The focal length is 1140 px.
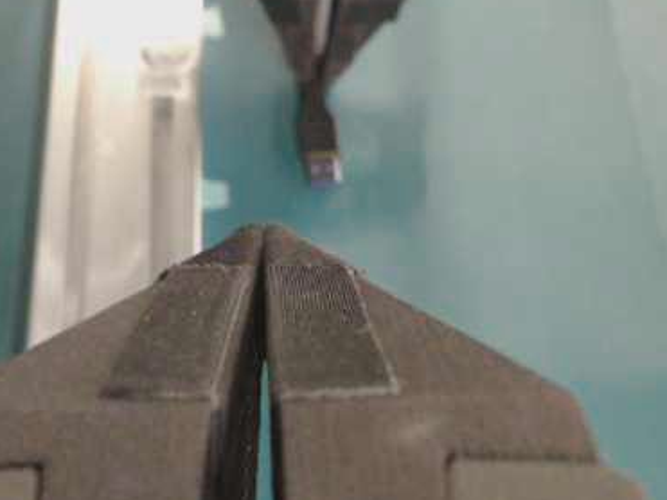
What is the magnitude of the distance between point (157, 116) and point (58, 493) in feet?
1.294

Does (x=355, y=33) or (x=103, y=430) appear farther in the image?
(x=355, y=33)

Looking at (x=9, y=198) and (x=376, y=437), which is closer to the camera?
(x=376, y=437)

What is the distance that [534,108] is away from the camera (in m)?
0.508

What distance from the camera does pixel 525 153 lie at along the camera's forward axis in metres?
0.495

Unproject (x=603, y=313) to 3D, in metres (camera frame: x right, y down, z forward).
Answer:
(0.107, 0.025, 0.460)

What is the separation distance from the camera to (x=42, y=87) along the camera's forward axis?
48.2 cm

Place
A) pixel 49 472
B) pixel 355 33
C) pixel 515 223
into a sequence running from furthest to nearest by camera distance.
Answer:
1. pixel 515 223
2. pixel 355 33
3. pixel 49 472

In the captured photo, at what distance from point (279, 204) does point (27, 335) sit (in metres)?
0.114

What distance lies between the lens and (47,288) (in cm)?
42.6

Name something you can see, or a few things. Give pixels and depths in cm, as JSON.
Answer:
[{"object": "plug", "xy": [320, 146], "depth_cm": 46.4}]

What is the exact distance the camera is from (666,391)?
44.7cm

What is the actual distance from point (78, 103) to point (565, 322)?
215 millimetres

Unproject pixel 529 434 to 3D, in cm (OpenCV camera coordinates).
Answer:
(1.4, 1.3, 8.2)

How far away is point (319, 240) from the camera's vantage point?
0.462 meters

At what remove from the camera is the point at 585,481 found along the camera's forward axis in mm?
78

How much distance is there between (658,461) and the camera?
43.2 centimetres

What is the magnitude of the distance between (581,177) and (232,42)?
16.3 centimetres
